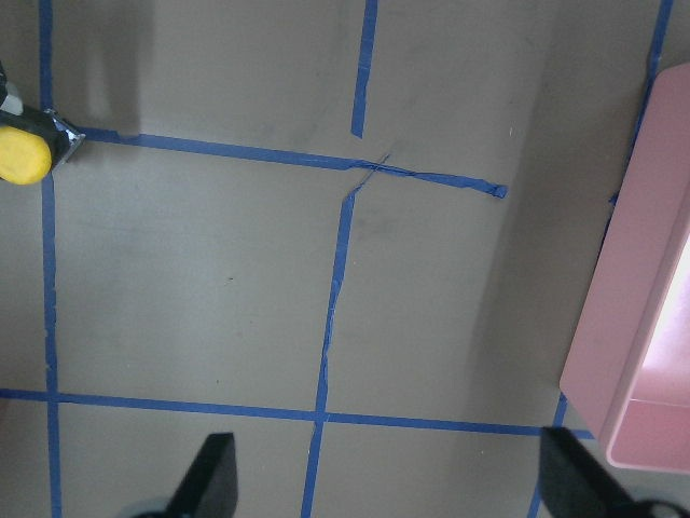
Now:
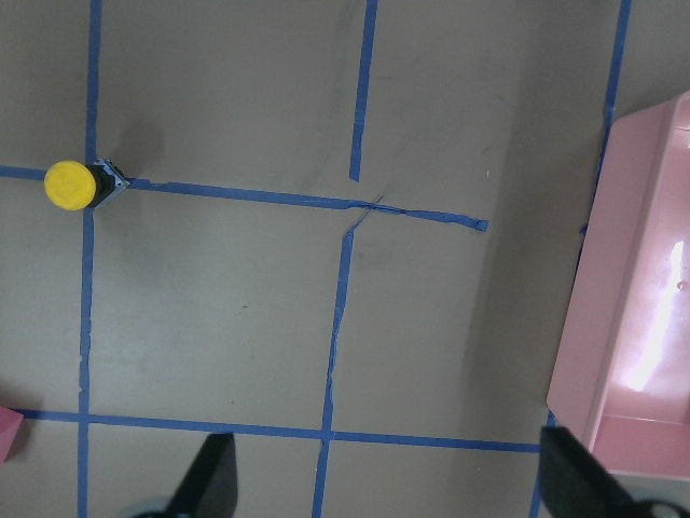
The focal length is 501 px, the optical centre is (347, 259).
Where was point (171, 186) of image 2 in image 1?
[143, 139]
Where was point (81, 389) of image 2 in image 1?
[48, 366]
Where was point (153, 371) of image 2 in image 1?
[128, 348]
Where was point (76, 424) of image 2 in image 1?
[44, 404]
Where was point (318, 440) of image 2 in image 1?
[311, 422]
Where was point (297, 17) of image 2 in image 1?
out of view
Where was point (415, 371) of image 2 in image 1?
[419, 351]
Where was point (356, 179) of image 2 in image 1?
[359, 135]
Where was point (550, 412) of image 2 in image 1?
[562, 396]
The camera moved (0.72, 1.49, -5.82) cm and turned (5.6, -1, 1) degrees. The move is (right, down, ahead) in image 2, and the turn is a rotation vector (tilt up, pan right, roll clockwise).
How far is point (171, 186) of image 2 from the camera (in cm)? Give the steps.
Same point in image 1: (143, 139)
Lens distortion: small
With the camera's turn undone = (143, 139) rotated by (-5.6, 1, -1) degrees = (155, 194)
Parallax in x = 155 − 171 = -16 px
Pixels from centre = 155 − 347 = -192 px
Depth = (focal length × move right − pixels from centre × move ahead) / parallax = (501 × 0.72 − (-192) × (-5.82)) / (-16) = (360.72 − 1117.44) / (-16) = -756.72 / (-16) = 47.3 cm
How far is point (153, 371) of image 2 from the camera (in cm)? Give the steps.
Same point in image 1: (128, 348)
Lens distortion: small
With the camera's turn undone = (128, 348) rotated by (-5.6, 1, -1) degrees = (136, 403)
Parallax in y = 403 − 371 = 32 px
Pixels from centre = 403 − 259 = 144 px
Depth = (focal length × move down − pixels from centre × move ahead) / parallax = (501 × 1.49 − 144 × (-5.82)) / 32 = (746.49 − (-838.08)) / 32 = 1584.57 / 32 = 49.5 cm
